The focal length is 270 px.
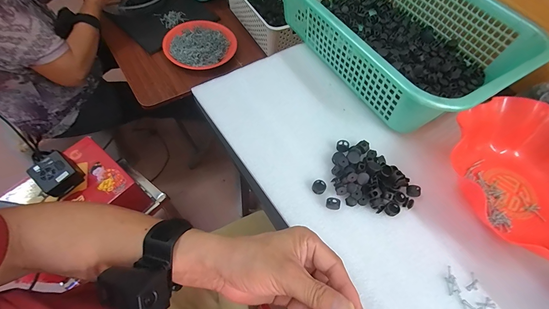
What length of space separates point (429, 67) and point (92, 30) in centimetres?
75.5

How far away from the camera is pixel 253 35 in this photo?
791 mm

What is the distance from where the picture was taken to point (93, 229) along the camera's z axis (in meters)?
0.276

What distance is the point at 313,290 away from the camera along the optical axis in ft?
0.740

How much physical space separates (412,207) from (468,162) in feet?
0.399

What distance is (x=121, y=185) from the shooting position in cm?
63.8

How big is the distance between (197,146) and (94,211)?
0.850m

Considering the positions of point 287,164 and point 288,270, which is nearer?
point 288,270

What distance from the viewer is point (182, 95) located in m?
0.695

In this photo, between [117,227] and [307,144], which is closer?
[117,227]

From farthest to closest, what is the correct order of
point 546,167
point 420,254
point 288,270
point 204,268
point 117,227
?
point 546,167, point 420,254, point 117,227, point 204,268, point 288,270

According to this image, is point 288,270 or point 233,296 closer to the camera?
point 288,270

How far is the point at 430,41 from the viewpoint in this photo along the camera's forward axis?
19.98 inches

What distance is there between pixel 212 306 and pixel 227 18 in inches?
31.60

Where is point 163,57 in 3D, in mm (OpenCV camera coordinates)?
(-297, -260, 729)

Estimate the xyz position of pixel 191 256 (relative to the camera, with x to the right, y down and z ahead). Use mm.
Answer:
(-78, 95, 253)

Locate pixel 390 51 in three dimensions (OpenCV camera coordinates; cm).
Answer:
(19.9, -17.8, 46.5)

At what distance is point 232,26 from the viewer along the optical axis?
0.854m

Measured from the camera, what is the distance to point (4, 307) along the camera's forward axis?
255 millimetres

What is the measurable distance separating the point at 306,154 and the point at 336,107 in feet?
0.326

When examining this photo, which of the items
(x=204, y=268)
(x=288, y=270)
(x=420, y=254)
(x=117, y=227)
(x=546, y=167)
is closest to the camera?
(x=288, y=270)

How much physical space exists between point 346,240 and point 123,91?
2.709ft

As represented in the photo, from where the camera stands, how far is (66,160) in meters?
0.628
